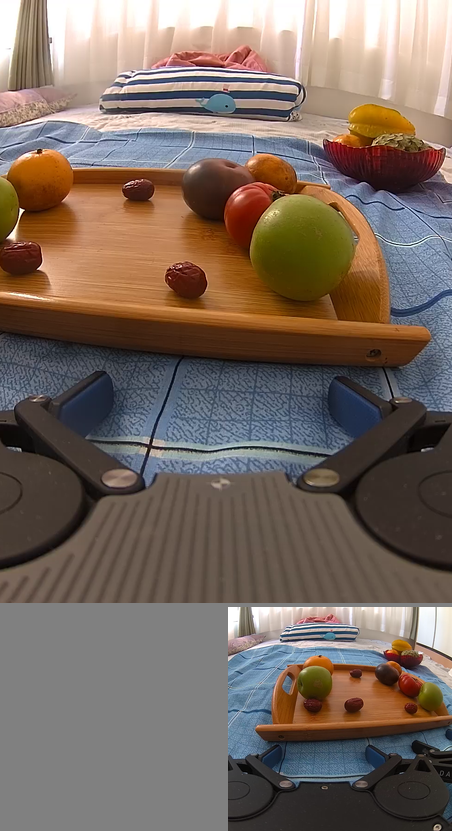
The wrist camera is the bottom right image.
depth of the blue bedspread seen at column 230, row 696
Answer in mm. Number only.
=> 237
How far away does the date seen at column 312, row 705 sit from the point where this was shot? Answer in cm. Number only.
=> 19.1
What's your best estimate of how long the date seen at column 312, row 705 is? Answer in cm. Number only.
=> 2.8
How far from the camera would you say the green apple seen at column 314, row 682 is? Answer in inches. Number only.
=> 7.5
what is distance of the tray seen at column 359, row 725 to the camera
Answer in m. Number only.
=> 0.152
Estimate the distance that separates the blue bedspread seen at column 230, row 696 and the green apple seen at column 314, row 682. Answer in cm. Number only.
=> 20.8
